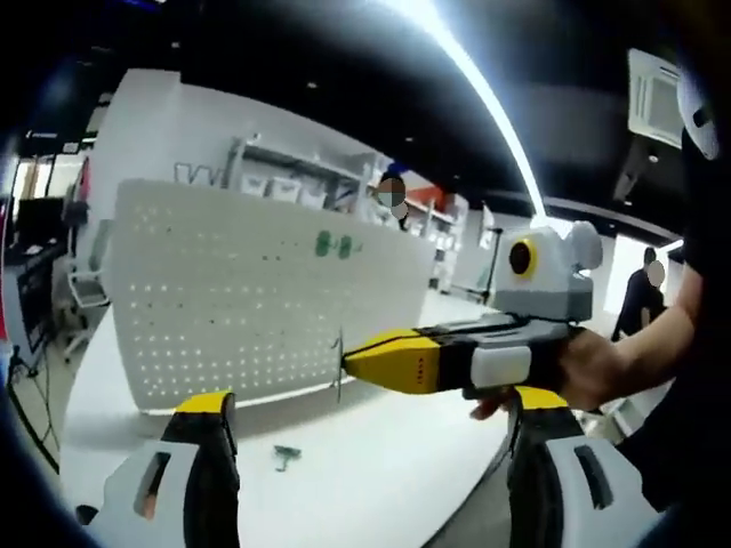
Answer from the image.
[request] Of the two, the point at (315, 448) and the point at (247, 105), which one is farther back? Reply in plain English.
[reply] When the point at (315, 448) and the point at (247, 105) are compared by camera distance, the farther is the point at (247, 105).
[request] What depth does the camera see the upright pegboard mounting plate near (252, 297) at, in cm? A rough figure will do. Reply in plain English.
[reply] In camera coordinates, the upright pegboard mounting plate near (252, 297) has a depth of 35 centimetres.
[request] Check which of the point at (272, 163) and the point at (259, 472) is farther from the camera. Reply in plain English.
[reply] In this photo, of the point at (272, 163) and the point at (259, 472), the more distant one is the point at (272, 163).
[request] What depth would a depth sensor at the camera report for the point at (422, 304), in cm? A rough figure will do. Reply in plain English.
[reply] In camera coordinates, the point at (422, 304) has a depth of 69 centimetres.
[request] Check: the point at (300, 292) nearer than 20 centimetres to camera?
[reply] no
